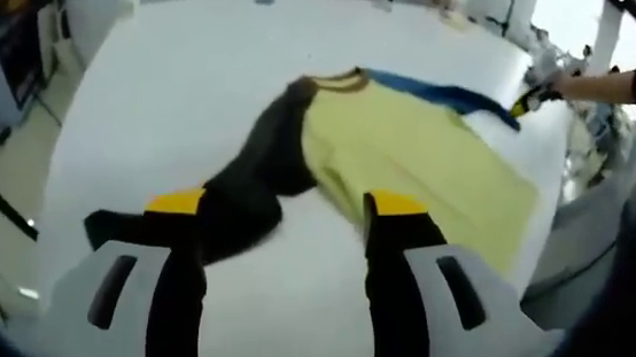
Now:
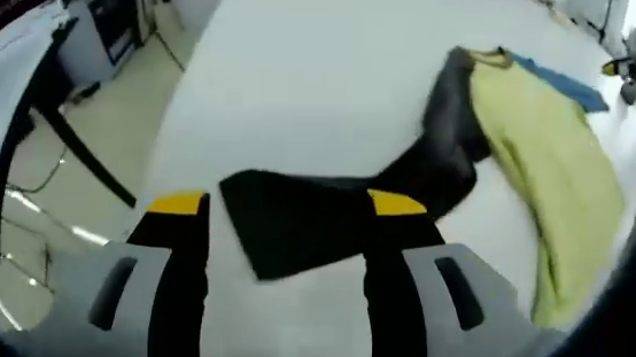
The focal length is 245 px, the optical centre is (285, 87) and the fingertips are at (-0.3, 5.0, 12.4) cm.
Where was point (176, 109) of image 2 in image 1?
[56, 163]
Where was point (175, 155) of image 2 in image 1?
[56, 202]
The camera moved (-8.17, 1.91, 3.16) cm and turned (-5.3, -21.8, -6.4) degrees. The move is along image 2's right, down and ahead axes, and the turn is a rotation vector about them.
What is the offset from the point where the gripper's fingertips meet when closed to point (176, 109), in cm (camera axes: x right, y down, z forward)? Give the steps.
Same point in image 1: (56, 163)
Lens distortion: too large to triangulate
Depth by eye: about 30.5 cm
Right of the camera: about -14.6 cm
Down from the camera: about 2.9 cm
From the fingertips = (right, down, depth) - fingertips = (-14.6, 2.9, 30.5) - (-0.3, 5.0, 12.4) = (-14.3, -2.1, 18.1) cm
If I closed now, would that point be between the fingertips? no
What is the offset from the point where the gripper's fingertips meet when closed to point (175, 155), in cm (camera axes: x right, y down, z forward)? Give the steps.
Same point in image 1: (56, 202)
Lens distortion: too large to triangulate
Depth by eye: about 24.1 cm
Right of the camera: about -12.0 cm
Down from the camera: about 7.4 cm
From the fingertips = (right, down, depth) - fingertips = (-12.0, 7.4, 24.1) - (-0.3, 5.0, 12.4) = (-11.7, 2.4, 11.7) cm
If I closed now, would that point be between the fingertips? no
